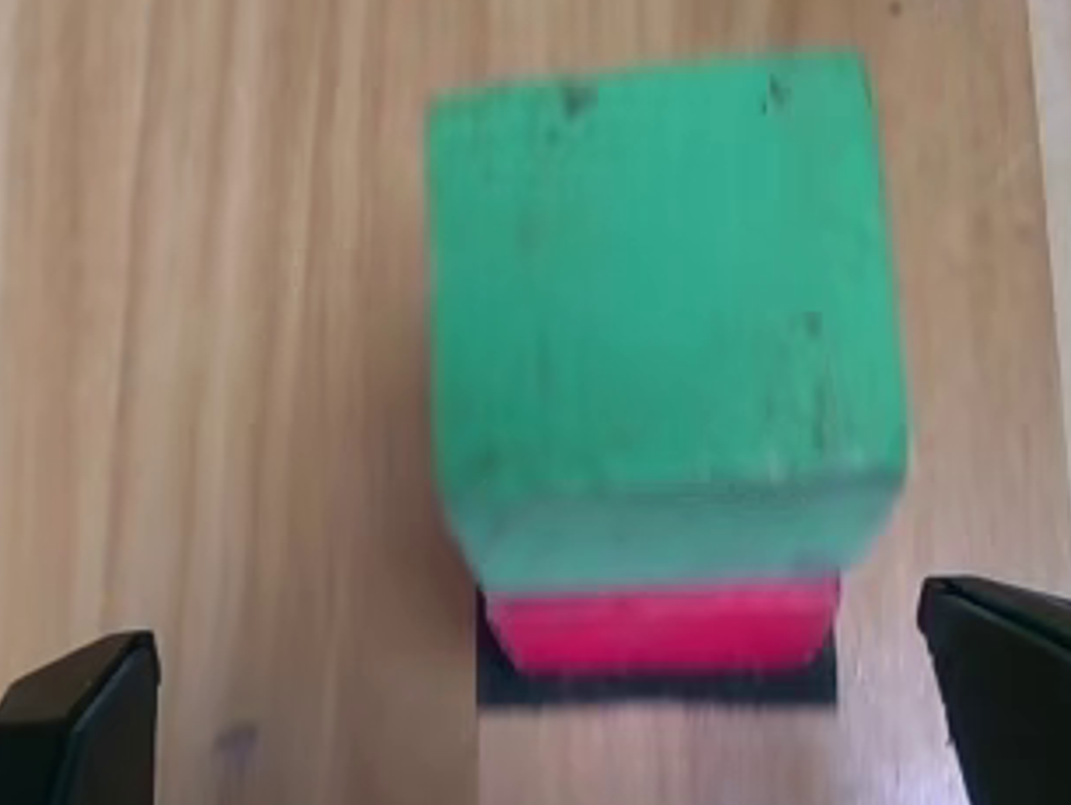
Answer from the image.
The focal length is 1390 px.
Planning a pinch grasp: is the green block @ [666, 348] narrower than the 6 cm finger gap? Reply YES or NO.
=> YES
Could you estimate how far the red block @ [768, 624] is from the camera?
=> 16.5 cm
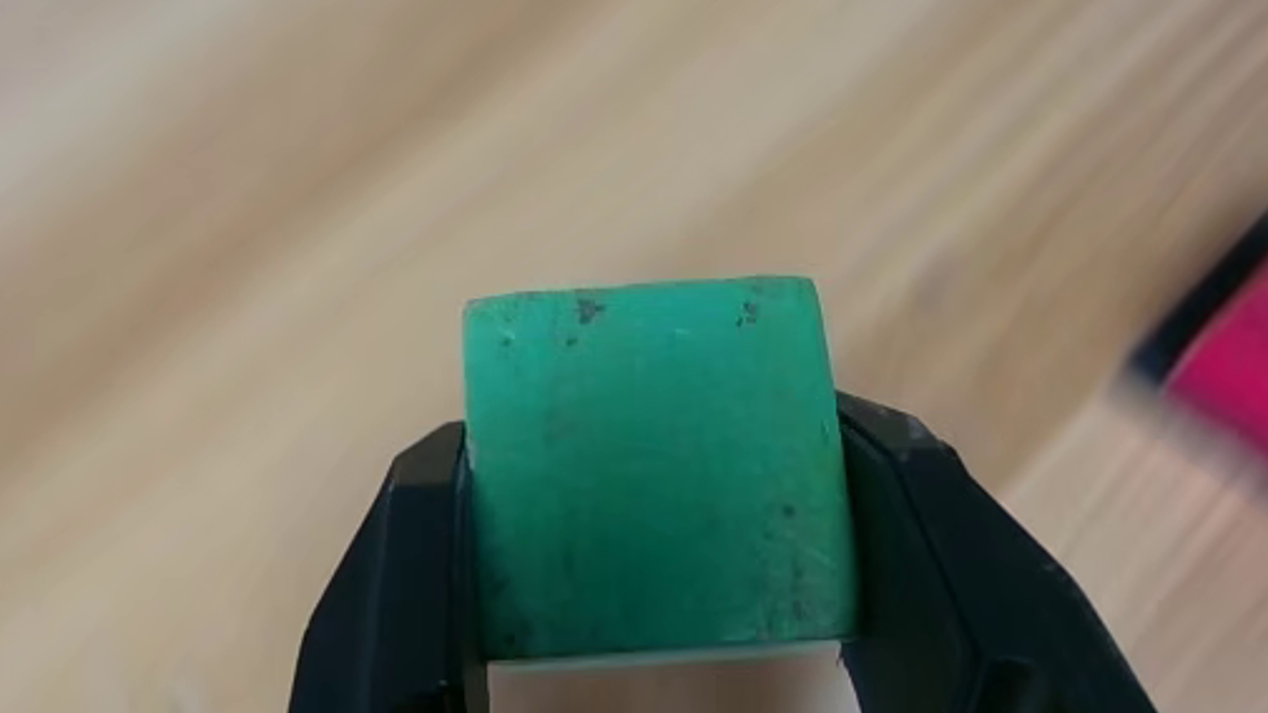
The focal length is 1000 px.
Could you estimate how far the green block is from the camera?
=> 10.4 cm
